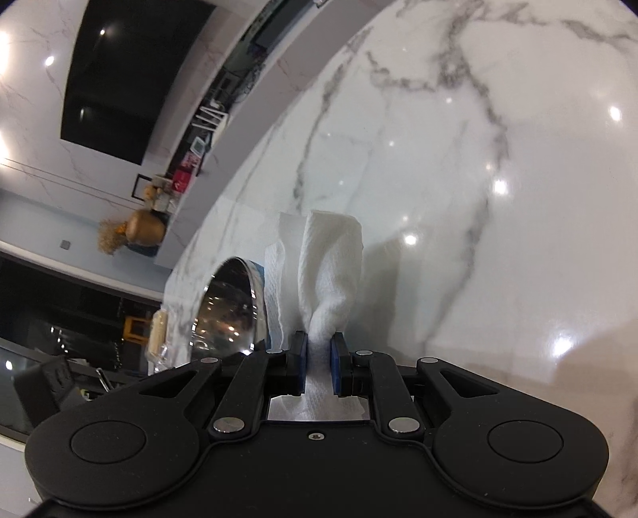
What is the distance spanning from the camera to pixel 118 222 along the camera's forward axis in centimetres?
226.1

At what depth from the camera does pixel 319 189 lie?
28.0 centimetres

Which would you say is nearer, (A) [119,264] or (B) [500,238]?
(B) [500,238]

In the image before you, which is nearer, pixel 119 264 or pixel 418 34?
pixel 418 34

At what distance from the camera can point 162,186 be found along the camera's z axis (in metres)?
1.99

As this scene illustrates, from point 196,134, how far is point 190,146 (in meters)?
0.12

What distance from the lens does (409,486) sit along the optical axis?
3.9 centimetres

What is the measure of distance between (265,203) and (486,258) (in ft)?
0.98

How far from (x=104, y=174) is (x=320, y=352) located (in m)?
2.46

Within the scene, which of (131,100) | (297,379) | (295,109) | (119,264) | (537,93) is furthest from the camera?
(119,264)

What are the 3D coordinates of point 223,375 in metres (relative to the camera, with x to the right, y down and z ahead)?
(-0.029, 0.033, 0.084)

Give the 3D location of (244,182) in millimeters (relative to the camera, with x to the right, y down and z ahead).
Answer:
(-126, -147, 485)

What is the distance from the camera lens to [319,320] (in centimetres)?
12.7

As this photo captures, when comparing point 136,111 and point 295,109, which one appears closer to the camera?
point 295,109

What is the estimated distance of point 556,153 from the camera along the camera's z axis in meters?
0.11

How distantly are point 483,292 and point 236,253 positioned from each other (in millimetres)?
345

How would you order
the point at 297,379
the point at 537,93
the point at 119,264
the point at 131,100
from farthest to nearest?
the point at 119,264 → the point at 131,100 → the point at 537,93 → the point at 297,379

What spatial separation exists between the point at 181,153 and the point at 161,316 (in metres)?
1.51

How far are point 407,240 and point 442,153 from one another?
2.50 inches

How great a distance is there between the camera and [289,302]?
139 millimetres

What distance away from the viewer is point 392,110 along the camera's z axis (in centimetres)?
22.4

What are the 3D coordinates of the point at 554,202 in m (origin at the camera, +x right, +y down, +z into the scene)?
(0.115, -0.032, 0.108)

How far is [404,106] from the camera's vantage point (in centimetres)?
21.3
